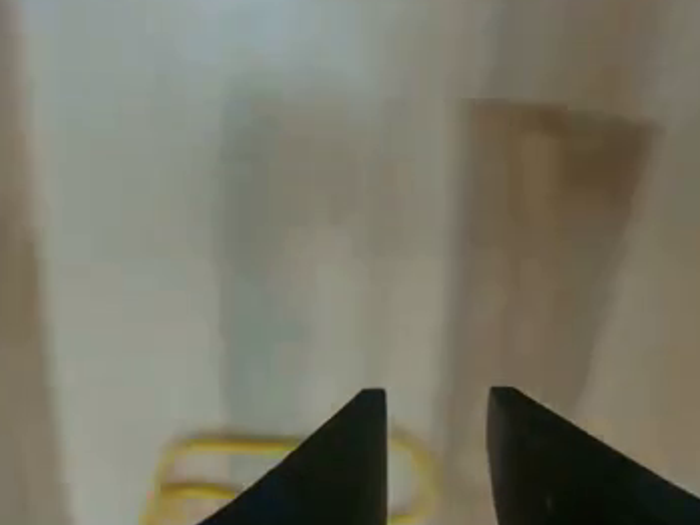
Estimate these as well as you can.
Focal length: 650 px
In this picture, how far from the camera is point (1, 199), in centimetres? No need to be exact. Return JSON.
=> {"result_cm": 16}
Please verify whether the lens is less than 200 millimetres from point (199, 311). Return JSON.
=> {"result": true}
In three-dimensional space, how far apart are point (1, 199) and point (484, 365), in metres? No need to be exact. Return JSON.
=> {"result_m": 0.12}
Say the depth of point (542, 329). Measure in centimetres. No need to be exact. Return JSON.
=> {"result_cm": 15}
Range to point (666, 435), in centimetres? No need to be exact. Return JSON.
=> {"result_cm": 15}
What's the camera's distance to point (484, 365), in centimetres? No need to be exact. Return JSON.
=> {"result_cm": 15}
